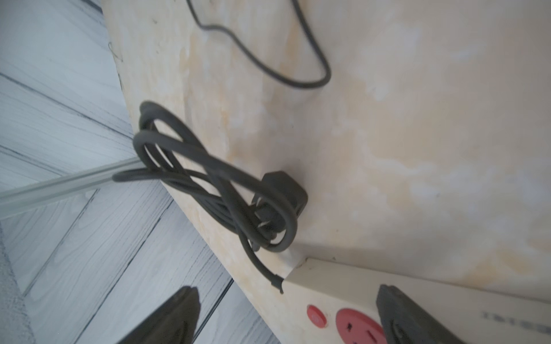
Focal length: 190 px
Query: What is the separation between the fingertips and the red switch at (316, 316)? Roughly is fine.
Result: 0.05 m.
